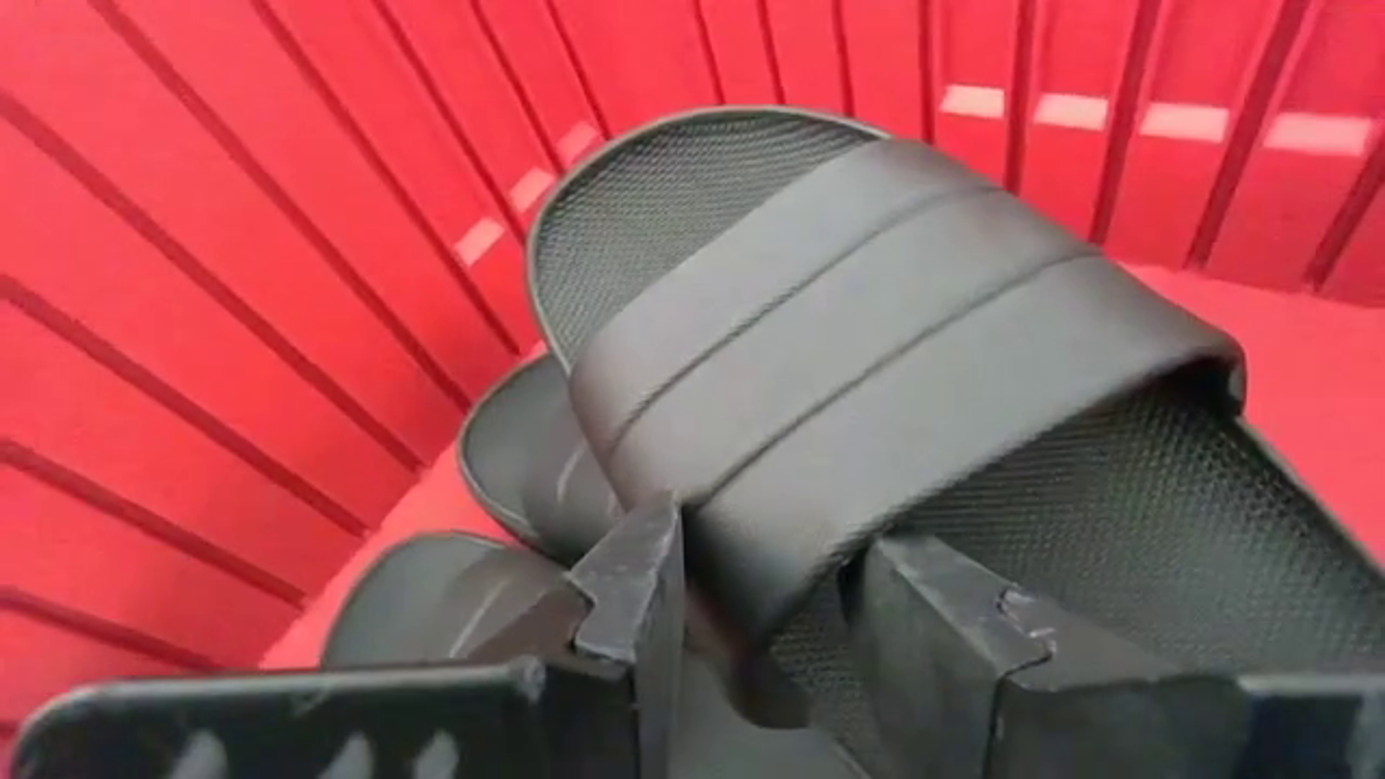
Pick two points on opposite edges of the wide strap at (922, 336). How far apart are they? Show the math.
Physical size ≈ 8.7 cm
Opposite edges: (619, 493), (1092, 249)
Size in the image = √((1092 - 619)² + (493 - 249)²) = 532 px
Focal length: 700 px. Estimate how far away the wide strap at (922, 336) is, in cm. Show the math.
Depth = focal length × physical size / size in the image = 700 × 8.7 / 532 = 11.4 cm
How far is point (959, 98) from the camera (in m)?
0.241
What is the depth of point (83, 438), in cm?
19.0
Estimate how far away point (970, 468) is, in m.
0.092
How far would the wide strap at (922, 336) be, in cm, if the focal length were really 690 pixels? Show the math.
Depth = focal length × physical size / size in the image = 690 × 8.7 / 532 = 11.3 cm
